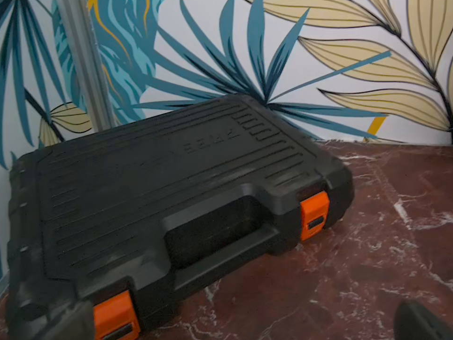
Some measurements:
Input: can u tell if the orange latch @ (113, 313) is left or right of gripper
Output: left
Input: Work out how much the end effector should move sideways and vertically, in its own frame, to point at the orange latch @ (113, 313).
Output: left: 10.7 cm and down: 15.3 cm
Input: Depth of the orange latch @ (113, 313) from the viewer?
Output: 26.1 cm
